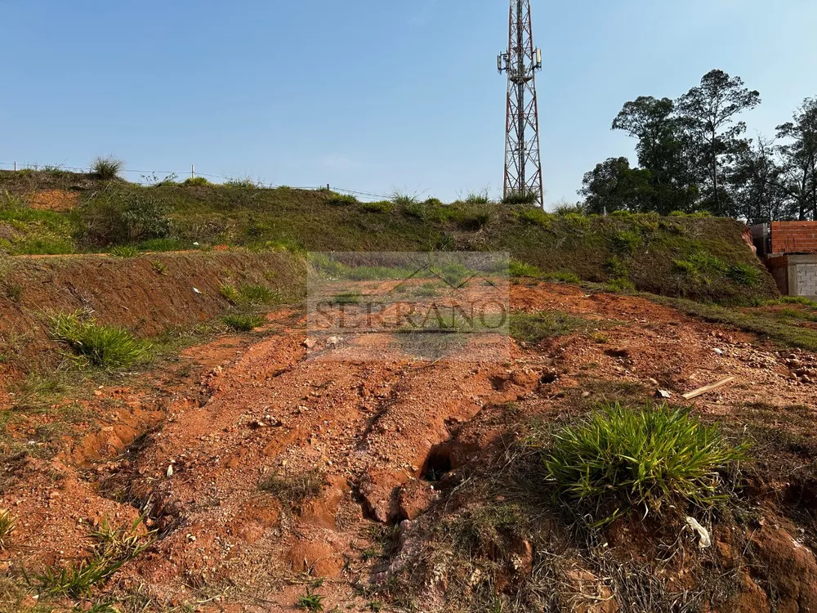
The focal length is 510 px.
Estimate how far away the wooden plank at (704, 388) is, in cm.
358.2
